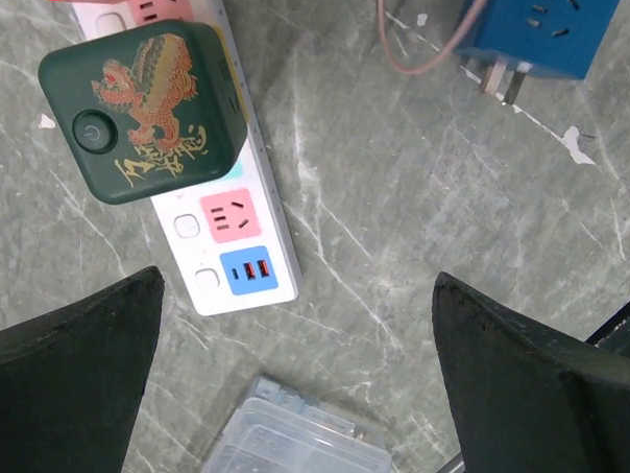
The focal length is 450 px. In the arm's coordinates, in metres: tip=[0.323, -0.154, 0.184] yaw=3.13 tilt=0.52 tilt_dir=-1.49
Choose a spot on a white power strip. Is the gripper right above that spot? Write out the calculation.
White power strip: pixel (223, 221)
Where the gripper would land: (322, 160)
Offset right in the image: about -0.064 m
Offset up in the image: about -0.037 m
Image right, in the arm's axes = (cos(yaw), sin(yaw)) = (cos(3.13), sin(3.13)) = (-1.000, 0.012)
Image up, in the arm's axes = (-sin(yaw), cos(yaw)) = (-0.012, -1.000)
Move = offset right * image right + offset up * image up = -0.064 * (-1.000, 0.012) + (-0.037) * (-0.012, -1.000) = (0.064, 0.036) m
Target = tip + move = (0.323, -0.154) + (0.064, 0.036) = (0.387, -0.118) m
Distance to move = sqrt(0.064^2 + 0.036^2) = 0.073 m
Lined up (within 0.02 m)? 0.073 >= 0.02, so no
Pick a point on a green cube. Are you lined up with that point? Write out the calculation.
Green cube: pixel (140, 89)
Where the gripper would land: (322, 160)
Offset right in the image: about -0.055 m
Offset up in the image: about 0.057 m
Image right, in the arm's axes = (cos(yaw), sin(yaw)) = (cos(3.13), sin(3.13)) = (-1.000, 0.012)
Image up, in the arm's axes = (-sin(yaw), cos(yaw)) = (-0.012, -1.000)
Move = offset right * image right + offset up * image up = -0.055 * (-1.000, 0.012) + 0.057 * (-0.012, -1.000) = (0.054, -0.058) m
Target = tip + move = (0.323, -0.154) + (0.054, -0.058) = (0.377, -0.212) m
Distance to move = sqrt(0.054^2 + (-0.058)^2) = 0.079 m
Lined up (within 0.02 m)? 0.079 >= 0.02, so no
